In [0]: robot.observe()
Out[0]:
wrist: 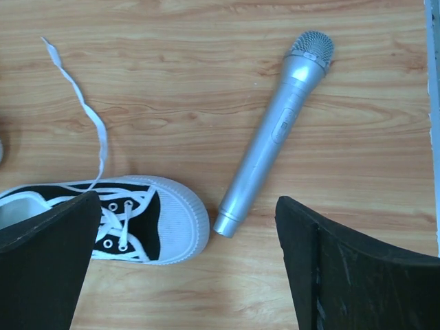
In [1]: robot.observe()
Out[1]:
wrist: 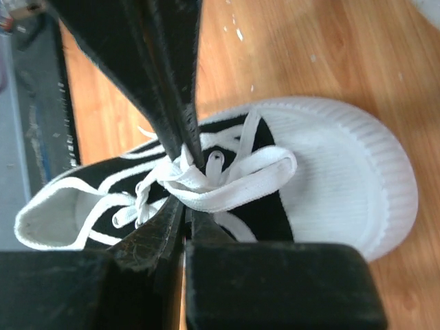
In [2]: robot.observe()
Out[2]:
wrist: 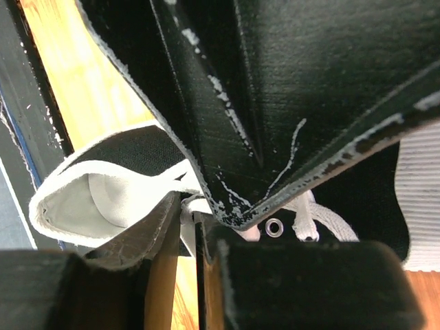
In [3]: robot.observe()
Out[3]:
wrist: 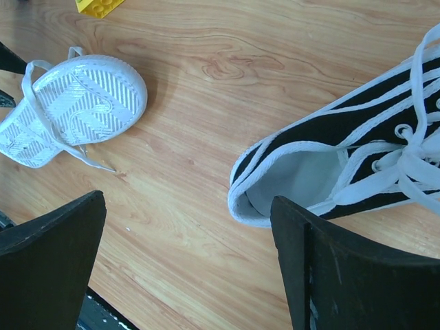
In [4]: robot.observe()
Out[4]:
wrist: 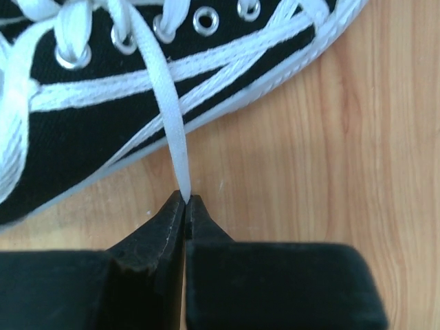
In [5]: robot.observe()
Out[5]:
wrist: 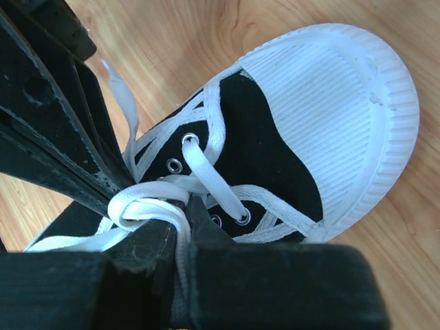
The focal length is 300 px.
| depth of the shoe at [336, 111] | 11.5 centimetres. |
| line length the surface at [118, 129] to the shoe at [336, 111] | 16.3 centimetres. |
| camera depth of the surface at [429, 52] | 13.3 centimetres. |
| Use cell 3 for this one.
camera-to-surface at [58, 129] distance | 33.5 centimetres. |
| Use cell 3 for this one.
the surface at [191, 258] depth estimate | 34.1 centimetres. |
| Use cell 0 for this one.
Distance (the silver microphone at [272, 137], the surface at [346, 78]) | 11.8 centimetres. |
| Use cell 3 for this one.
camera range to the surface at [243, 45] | 27.4 centimetres. |
